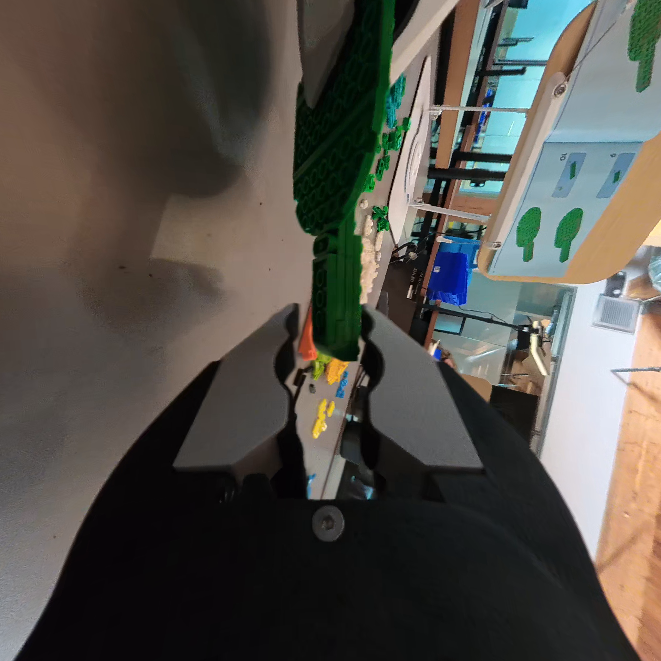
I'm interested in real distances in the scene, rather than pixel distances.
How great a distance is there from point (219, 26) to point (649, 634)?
4.94 m

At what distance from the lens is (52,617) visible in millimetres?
43

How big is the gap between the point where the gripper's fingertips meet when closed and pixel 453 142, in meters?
0.67

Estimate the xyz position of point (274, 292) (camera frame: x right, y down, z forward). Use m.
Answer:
(-0.035, -0.023, 0.172)

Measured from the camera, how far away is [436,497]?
60 mm

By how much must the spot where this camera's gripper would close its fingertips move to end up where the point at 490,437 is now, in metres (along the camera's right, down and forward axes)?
(0.040, 0.040, -0.084)

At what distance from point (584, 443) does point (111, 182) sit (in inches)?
174.13

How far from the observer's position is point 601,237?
43.4cm

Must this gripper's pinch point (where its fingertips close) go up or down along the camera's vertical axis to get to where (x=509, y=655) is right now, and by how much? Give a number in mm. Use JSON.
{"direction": "down", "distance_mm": 57}

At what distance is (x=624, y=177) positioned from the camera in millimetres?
379

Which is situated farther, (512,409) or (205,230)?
(512,409)

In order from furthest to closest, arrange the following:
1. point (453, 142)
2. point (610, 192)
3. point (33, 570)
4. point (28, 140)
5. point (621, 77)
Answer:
point (453, 142) > point (610, 192) > point (621, 77) > point (33, 570) > point (28, 140)

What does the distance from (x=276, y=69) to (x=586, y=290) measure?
4.51m

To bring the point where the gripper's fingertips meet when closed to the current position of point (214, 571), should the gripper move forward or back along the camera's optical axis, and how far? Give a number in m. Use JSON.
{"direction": "back", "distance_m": 0.109}

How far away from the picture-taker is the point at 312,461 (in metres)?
0.36

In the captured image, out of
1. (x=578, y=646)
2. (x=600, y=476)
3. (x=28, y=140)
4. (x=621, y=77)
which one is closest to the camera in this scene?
(x=578, y=646)

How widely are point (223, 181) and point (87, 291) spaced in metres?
0.07

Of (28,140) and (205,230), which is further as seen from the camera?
(205,230)

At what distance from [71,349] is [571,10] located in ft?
17.19

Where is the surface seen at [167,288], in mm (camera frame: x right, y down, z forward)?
(-60, -15, 103)

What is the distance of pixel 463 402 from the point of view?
0.260ft

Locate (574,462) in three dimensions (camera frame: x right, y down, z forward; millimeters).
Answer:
(2745, 1484, 3126)

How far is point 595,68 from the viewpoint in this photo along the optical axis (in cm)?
31.1

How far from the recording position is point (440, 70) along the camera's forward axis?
1.677 ft

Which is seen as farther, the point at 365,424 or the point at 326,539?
the point at 365,424

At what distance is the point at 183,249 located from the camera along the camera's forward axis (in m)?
0.10

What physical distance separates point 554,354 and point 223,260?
440.5cm
